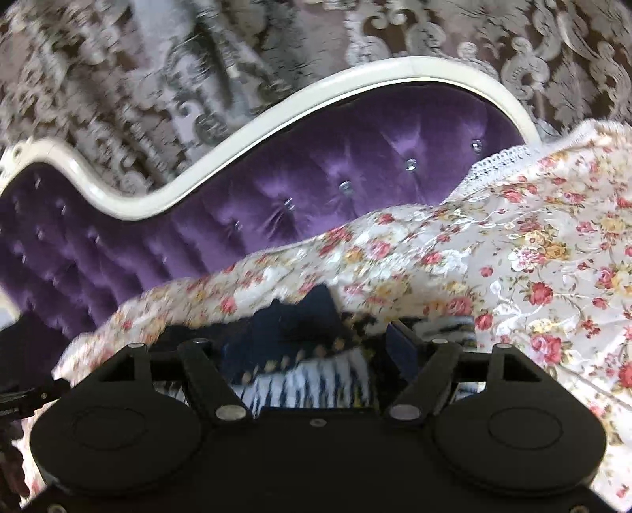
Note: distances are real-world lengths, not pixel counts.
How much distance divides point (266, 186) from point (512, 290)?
33.5cm

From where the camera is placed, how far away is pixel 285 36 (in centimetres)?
32.7

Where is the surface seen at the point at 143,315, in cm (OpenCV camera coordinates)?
(-29.8, 9.6, 42.9)

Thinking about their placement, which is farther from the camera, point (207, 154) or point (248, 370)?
point (207, 154)

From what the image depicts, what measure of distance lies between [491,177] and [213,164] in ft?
1.33

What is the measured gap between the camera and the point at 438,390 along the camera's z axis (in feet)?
0.21

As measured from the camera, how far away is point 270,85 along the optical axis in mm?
335

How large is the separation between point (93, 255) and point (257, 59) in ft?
1.73

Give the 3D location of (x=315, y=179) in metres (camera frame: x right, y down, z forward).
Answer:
(-0.007, -0.106, 0.388)

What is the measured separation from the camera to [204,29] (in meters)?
0.31

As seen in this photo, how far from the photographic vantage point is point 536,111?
0.32m

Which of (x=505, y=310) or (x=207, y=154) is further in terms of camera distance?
(x=207, y=154)

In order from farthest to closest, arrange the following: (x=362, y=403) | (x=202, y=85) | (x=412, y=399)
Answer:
(x=202, y=85) > (x=362, y=403) > (x=412, y=399)

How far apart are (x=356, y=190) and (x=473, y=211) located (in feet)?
0.51

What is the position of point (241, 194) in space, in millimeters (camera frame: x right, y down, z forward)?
(-116, -95, 419)

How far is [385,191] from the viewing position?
0.38 m

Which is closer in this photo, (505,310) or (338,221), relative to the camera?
(505,310)

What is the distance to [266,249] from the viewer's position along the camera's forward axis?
441 millimetres

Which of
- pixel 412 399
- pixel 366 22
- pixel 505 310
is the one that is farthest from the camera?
pixel 366 22

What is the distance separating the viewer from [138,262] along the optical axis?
0.52 metres

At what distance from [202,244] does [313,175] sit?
22.8 cm

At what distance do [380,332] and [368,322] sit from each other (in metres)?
0.02

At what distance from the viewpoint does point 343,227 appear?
15.43 inches
